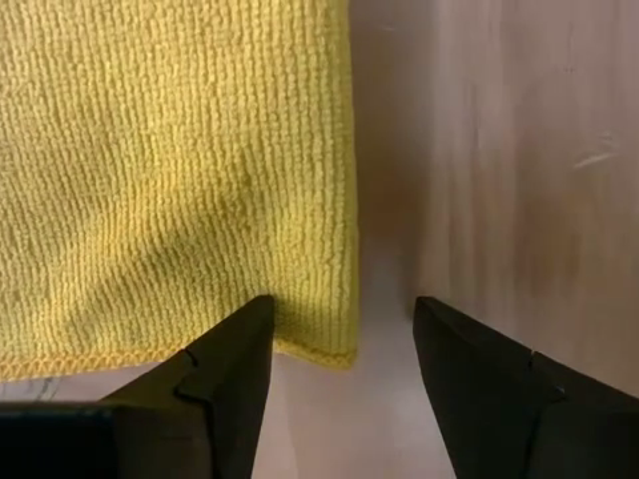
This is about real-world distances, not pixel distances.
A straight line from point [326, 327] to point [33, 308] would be 7.3 cm long.
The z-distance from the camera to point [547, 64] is 8.0 cm.
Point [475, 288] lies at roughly 9.7 cm from the camera.
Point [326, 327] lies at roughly 9.9 cm from the camera.
